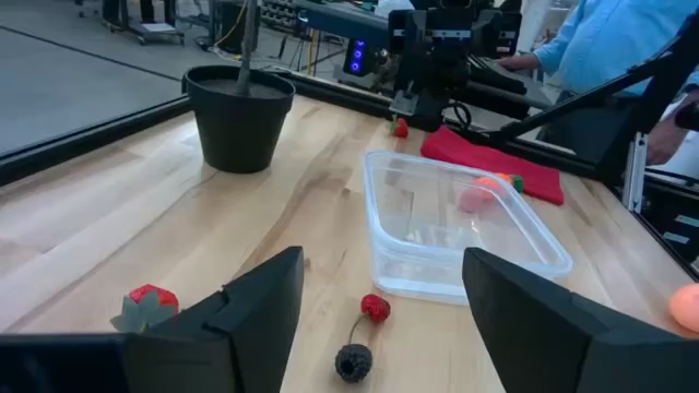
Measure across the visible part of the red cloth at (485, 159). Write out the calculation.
True span ≈ 24.3 cm
Endpoints: (427, 138), (560, 187)
Apparent span = sqrt((560 - 427)^2 + (187 - 138)^2) = 142 px
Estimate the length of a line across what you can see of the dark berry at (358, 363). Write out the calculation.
True span ≈ 2.3 cm
Endpoints: (335, 363), (371, 363)
Apparent span = 371 - 335 = 36 px
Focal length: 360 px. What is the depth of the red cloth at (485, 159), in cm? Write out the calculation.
Distance from the camera = focal length * true span / apparent span = 360 * 24.3 / 142 = 61.6 cm
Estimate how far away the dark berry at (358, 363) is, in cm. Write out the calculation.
Distance from the camera = focal length * true span / apparent span = 360 * 2.3 / 36 = 23.0 cm
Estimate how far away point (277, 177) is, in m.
0.432
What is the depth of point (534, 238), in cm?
33.2
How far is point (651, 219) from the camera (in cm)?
66.3
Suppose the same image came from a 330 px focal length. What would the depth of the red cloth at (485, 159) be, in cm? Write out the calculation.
Distance from the camera = focal length * true span / apparent span = 330 * 24.3 / 142 = 56.5 cm
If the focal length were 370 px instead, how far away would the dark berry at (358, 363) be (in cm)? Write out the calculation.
Distance from the camera = focal length * true span / apparent span = 370 * 2.3 / 36 = 23.6 cm
